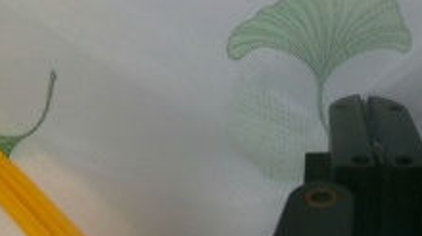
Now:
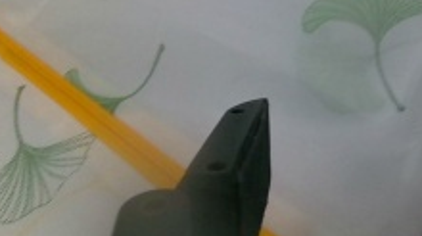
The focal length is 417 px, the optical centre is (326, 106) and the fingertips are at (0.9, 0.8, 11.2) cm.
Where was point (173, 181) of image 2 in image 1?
out of view
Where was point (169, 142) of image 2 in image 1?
[70, 199]
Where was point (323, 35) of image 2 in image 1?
[253, 67]
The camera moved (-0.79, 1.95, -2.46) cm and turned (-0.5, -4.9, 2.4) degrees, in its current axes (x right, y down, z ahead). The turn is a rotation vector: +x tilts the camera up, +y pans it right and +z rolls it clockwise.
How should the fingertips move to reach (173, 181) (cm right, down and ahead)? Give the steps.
In image 1: out of view, so can't triangulate
Depth by eye ≈ 13.9 cm
Right of the camera = (x − centre x) × depth ÷ focal length = (173 − 326) × 13.9 ÷ 417 = -5.1 cm
Down from the camera = (y − centre y) × depth ÷ focal length = (181 − 106) × 13.9 ÷ 417 = 2.5 cm
Offset = (right, down, depth) − fingertips = (-5.1, 2.5, 13.9) − (0.9, 0.8, 11.2) = (-6.0, 1.7, 2.7) cm
Between the fingers? no
